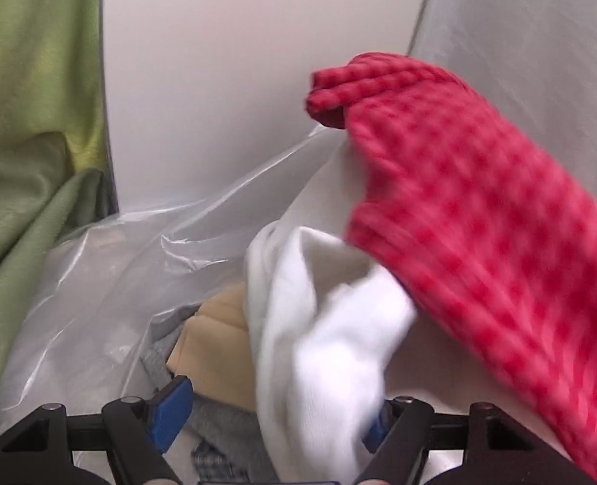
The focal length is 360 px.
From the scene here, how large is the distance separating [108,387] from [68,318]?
0.237 feet

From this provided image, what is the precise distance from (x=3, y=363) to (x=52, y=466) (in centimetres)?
21.5

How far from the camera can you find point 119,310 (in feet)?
0.80

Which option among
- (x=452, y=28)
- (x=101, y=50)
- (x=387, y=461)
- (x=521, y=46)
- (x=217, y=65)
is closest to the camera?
(x=387, y=461)

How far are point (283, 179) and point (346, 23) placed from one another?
174 millimetres

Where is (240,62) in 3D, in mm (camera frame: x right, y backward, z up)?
(-45, -273, 152)

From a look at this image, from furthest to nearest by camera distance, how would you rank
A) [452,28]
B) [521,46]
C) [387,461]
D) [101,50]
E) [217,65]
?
[452,28], [521,46], [217,65], [101,50], [387,461]

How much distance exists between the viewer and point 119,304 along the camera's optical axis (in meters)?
0.25

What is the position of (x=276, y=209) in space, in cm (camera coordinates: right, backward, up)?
(-2.0, -34.1, 3.1)

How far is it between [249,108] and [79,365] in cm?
25.6

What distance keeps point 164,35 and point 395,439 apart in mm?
272

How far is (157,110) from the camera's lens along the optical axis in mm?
256

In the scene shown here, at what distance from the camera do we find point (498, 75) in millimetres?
357

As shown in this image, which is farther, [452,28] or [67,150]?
[452,28]

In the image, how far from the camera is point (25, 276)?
218mm

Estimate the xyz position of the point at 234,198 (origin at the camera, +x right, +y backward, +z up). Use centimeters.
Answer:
(-5.5, -31.5, 4.0)

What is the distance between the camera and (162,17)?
0.681 ft

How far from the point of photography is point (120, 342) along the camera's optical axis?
0.23 m

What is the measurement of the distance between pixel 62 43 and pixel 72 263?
18.5 cm

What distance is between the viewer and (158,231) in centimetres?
28.9

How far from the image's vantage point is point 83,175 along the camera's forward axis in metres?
0.29

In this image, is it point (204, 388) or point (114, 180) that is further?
point (114, 180)

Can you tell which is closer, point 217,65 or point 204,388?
point 204,388
